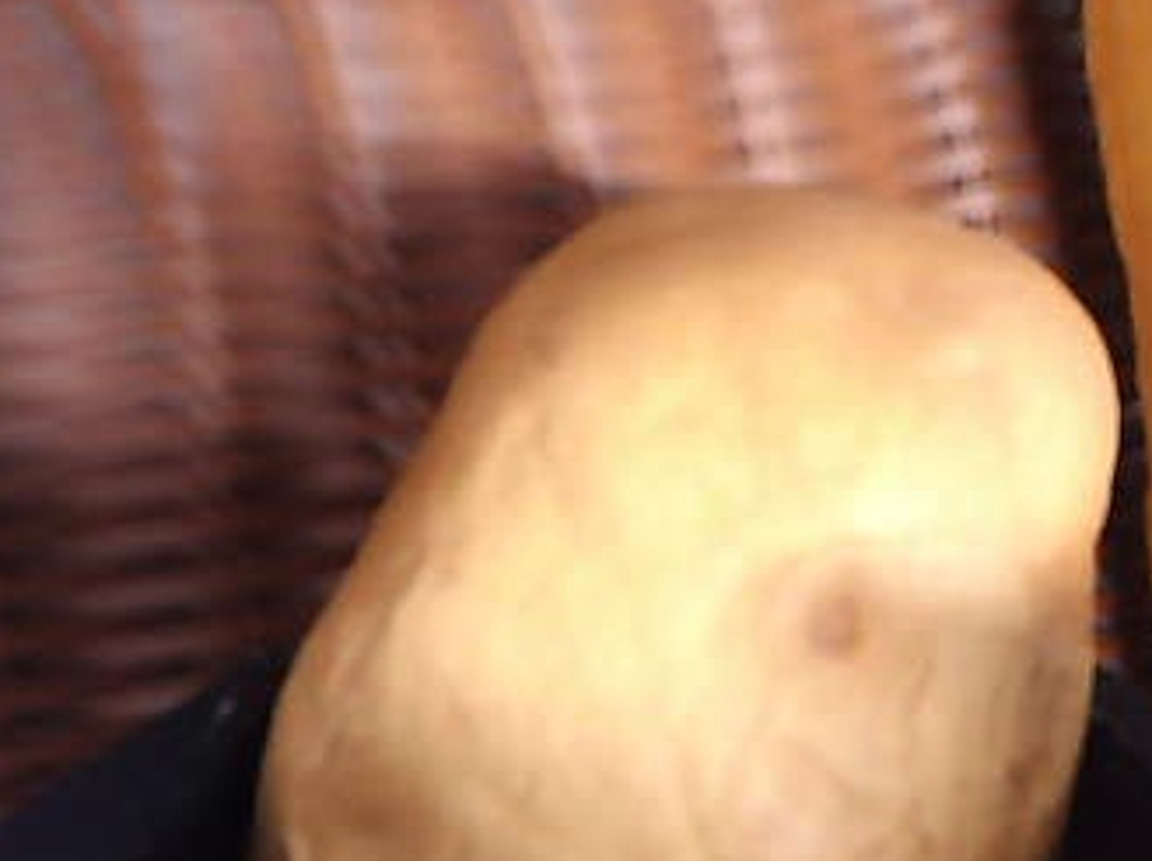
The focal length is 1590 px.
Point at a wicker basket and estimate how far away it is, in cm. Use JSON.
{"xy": [12, 246], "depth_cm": 17.1}
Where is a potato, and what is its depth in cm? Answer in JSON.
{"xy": [688, 694], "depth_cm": 9.3}
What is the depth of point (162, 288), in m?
0.17
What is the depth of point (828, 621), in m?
0.10
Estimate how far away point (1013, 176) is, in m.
0.19
